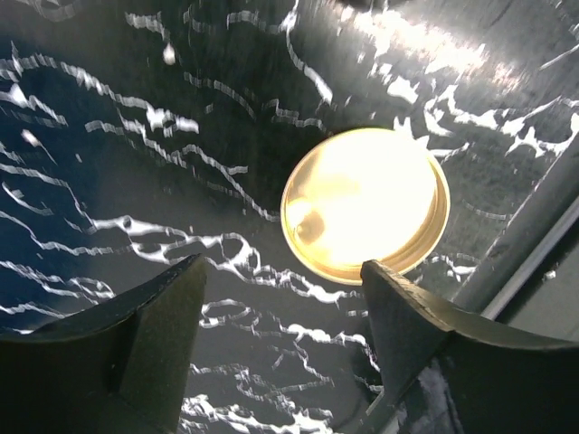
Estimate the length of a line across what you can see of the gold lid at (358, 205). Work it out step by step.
Actual size ≈ 8.6 cm
Edge pixels: (282, 226), (446, 183)
Size in the image = √((446 − 282)² + (226 − 183)²) = 170 px
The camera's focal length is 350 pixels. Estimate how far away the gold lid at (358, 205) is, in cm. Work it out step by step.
Depth = focal length × actual size / size in the image = 350 × 8.6 / 170 = 17.7 cm
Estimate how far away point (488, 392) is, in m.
0.060
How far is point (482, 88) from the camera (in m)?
0.163
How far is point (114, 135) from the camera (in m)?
0.182
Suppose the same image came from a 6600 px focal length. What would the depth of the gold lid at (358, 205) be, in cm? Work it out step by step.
Depth = focal length × actual size / size in the image = 6600 × 8.6 / 170 = 333.9 cm
